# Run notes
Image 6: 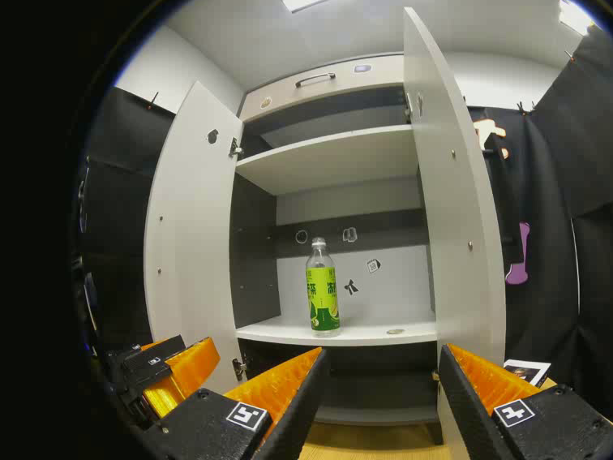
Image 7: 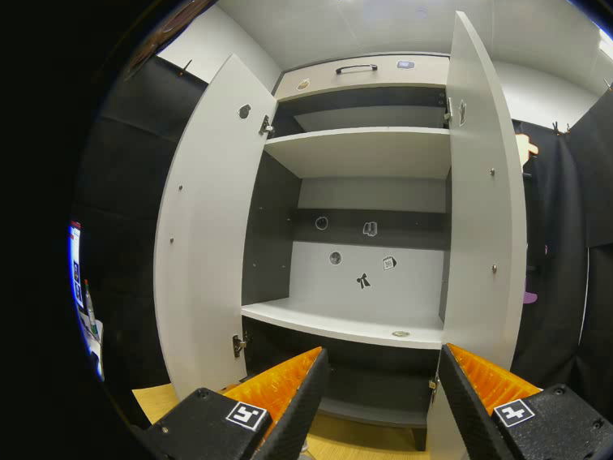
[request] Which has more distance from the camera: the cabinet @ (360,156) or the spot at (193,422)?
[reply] the cabinet @ (360,156)
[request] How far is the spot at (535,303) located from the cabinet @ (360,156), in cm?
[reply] 95.6 centimetres
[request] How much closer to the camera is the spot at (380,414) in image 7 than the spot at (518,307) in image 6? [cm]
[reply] 35.3 centimetres
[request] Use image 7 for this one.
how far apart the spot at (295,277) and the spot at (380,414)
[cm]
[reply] 59.9 centimetres
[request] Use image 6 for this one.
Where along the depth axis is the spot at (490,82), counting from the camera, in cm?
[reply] 115.4 centimetres
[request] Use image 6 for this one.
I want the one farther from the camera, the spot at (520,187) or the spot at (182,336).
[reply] the spot at (520,187)
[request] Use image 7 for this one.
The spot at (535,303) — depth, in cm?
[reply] 75.1 centimetres
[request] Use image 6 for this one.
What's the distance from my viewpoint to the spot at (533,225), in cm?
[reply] 84.4 centimetres
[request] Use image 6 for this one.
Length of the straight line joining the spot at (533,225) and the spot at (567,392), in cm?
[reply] 118.9 centimetres
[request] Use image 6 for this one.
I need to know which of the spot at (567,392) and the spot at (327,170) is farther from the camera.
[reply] the spot at (327,170)
